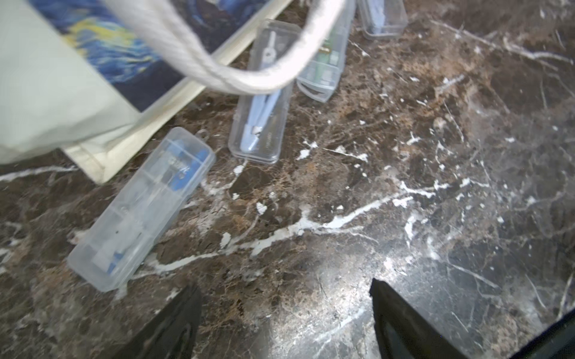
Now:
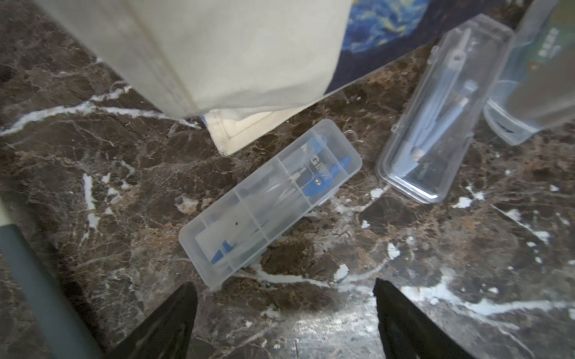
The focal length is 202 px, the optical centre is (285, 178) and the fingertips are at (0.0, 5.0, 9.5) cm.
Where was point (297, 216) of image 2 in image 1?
[174, 209]
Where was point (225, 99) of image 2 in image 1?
[42, 139]
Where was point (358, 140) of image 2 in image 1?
[214, 135]
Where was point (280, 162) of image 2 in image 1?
[145, 172]
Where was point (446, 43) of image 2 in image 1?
[257, 45]
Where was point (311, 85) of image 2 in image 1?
[113, 110]
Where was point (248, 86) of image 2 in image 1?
[53, 125]
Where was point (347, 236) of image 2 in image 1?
[223, 210]
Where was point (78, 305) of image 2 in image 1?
out of view
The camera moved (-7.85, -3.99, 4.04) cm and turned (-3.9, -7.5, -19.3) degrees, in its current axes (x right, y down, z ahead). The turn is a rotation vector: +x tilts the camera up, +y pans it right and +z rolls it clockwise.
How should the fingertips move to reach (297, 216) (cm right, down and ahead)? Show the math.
Same point in image 1: (174, 209)
Lens distortion: small
Without the rotation = (174, 209) rotated by (3.9, 7.5, 19.3) degrees = (205, 162)
Disparity in x = 205 - 297 = -92 px
Pixels from centre = 205 - 285 = -80 px
Depth = (focal length · move right - pixels from centre · move ahead) / disparity = (202 · (-7.85) - (-80) · 4.04) / (-92) = (-1585.7 - (-323.2)) / (-92) = -1262.5 / (-92) = 13.7 cm
Right of the camera ≈ 0.9 cm
Down from the camera ≈ 2.4 cm
From the fingertips = (right, down, depth) - fingertips = (0.9, 2.4, 13.7) - (0.0, 5.0, 9.5) = (0.9, -2.6, 4.2) cm
Between the fingers? no
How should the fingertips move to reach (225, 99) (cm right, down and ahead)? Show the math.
Same point in image 1: (42, 139)
Lens distortion: small
Without the rotation = (42, 139) rotated by (3.9, 7.5, 19.3) degrees = (117, 64)
Disparity in x = 117 - 225 = -108 px
Pixels from centre = 117 - 285 = -168 px
Depth = (focal length · move right - pixels from centre · move ahead) / disparity = (202 · (-7.85) - (-168) · 4.04) / (-108) = (-1585.7 - (-678.72)) / (-108) = -906.98 / (-108) = 8.4 cm
Right of the camera ≈ -2.5 cm
Down from the camera ≈ -3.1 cm
From the fingertips = (right, down, depth) - fingertips = (-2.5, -3.1, 8.4) - (0.0, 5.0, 9.5) = (-2.5, -8.1, -1.1) cm
Between the fingers? no
